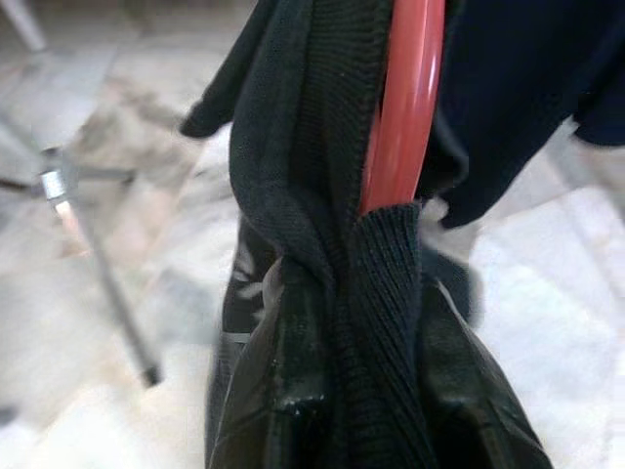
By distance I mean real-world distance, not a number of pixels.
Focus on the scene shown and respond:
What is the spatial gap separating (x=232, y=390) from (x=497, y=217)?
3.128 ft

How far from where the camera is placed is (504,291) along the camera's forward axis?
0.83 metres

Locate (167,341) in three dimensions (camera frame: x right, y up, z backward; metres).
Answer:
(-0.279, -0.199, -0.752)

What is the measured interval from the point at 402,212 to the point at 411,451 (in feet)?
0.12

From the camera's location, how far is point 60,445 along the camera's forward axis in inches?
26.29

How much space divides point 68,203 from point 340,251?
621 millimetres

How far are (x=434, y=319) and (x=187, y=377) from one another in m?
0.75

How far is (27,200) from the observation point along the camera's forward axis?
872 mm

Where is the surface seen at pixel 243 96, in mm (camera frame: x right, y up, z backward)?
(-20, 40, -111)

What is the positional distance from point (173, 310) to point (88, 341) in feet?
0.54

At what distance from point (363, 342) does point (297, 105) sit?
6.6 cm

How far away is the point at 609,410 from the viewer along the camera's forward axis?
739 millimetres

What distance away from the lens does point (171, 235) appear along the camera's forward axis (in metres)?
0.85

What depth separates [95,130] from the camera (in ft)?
3.15

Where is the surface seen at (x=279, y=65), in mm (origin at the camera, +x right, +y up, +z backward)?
(-9, 45, -104)

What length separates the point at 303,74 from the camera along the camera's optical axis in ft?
0.33

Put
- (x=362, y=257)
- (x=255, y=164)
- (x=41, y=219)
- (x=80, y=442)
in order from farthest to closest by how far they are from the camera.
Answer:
1. (x=41, y=219)
2. (x=80, y=442)
3. (x=255, y=164)
4. (x=362, y=257)

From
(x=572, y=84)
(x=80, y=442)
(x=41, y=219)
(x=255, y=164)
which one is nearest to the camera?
(x=255, y=164)

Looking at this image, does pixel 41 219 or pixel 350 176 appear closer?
pixel 350 176

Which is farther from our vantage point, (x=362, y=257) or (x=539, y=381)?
(x=539, y=381)

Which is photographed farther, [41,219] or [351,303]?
[41,219]

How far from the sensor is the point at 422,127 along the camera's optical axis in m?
0.07

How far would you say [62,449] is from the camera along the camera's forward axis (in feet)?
2.18
